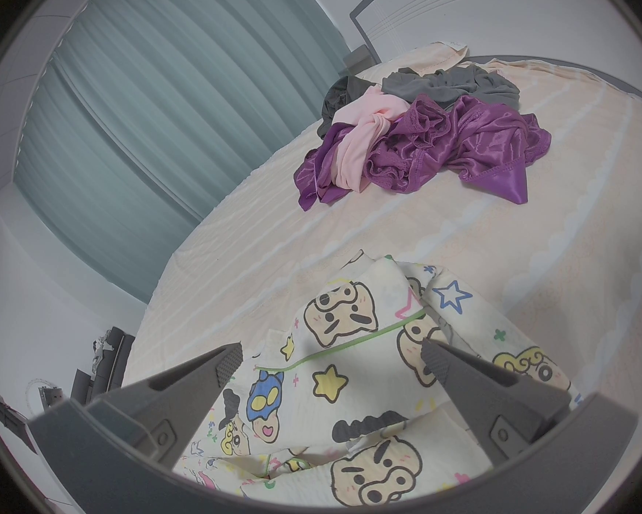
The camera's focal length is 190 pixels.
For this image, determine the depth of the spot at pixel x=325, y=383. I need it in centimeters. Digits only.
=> 11.2
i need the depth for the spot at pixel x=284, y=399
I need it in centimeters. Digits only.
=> 11.9
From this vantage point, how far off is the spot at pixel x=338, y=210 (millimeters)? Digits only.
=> 268
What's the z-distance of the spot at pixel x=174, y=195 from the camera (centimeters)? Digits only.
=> 128.1
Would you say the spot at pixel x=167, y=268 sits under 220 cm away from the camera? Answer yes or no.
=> yes
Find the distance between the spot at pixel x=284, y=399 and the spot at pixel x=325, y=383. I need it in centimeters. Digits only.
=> 3.7
